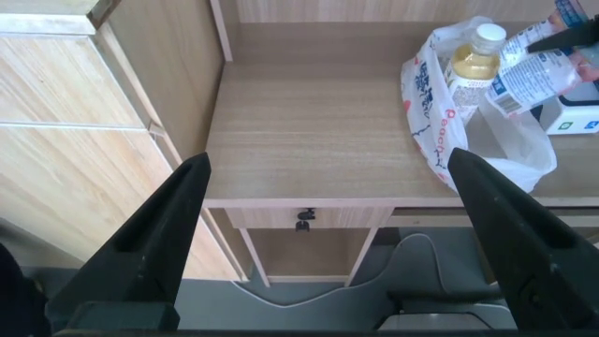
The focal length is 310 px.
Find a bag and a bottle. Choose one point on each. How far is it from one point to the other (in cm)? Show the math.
Bag: at (510, 141), depth ≈ 46.7 cm
Bottle: at (473, 66), depth ≈ 40.6 cm
Difference across the image ≈ 13.1 cm
Depth difference = 46.7 − 40.6 = 6.1 cm
Straight-line distance = √(difference across the image² + depth difference²) = √(13.1² + 6.1²) = 14.5 cm
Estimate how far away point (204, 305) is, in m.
1.02
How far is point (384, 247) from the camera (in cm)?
110.8
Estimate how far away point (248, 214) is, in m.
0.52
